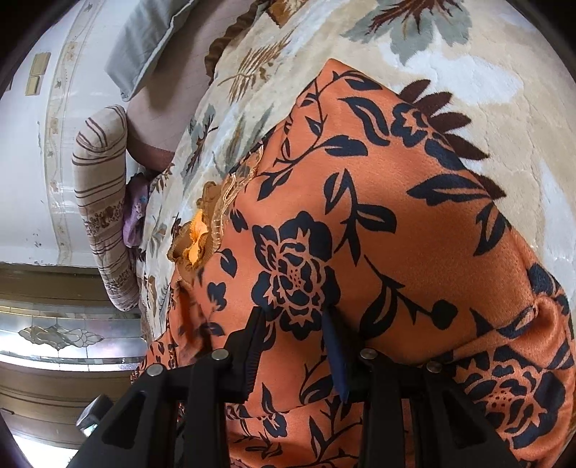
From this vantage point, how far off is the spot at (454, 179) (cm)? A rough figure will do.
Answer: Around 7 centimeters.
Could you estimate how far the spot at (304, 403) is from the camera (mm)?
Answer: The depth is 114 millimeters.
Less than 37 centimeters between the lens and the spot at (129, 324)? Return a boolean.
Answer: false
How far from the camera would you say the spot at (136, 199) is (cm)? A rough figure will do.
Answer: Close to 50 centimeters.
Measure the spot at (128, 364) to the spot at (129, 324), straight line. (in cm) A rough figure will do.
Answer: 23 centimeters
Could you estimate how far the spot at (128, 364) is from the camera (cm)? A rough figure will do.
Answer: 80 centimeters or so.
